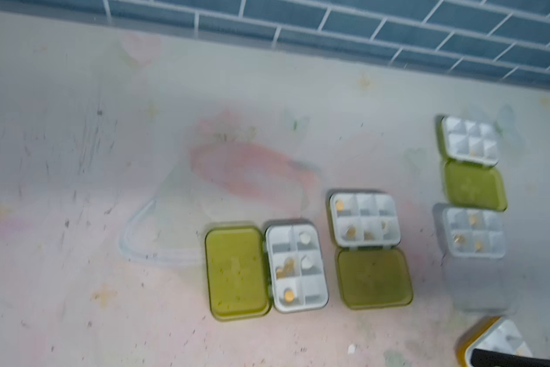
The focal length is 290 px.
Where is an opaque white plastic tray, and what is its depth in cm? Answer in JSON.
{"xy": [297, 268], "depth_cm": 34.0}
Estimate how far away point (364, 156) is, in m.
0.417
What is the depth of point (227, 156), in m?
0.372
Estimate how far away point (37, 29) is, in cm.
36.9
